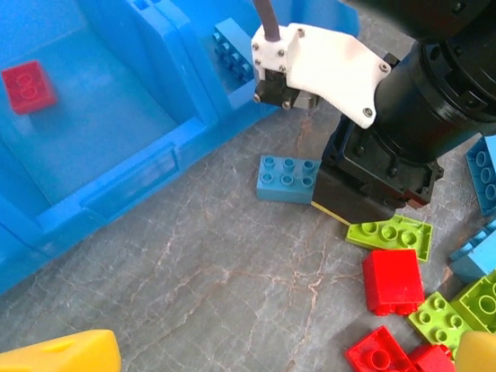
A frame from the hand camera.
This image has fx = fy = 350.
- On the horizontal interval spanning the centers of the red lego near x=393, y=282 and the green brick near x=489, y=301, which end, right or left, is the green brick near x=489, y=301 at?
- right
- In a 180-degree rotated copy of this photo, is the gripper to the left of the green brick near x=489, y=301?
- no
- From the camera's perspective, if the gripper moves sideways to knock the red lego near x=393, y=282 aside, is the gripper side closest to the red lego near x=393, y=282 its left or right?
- right
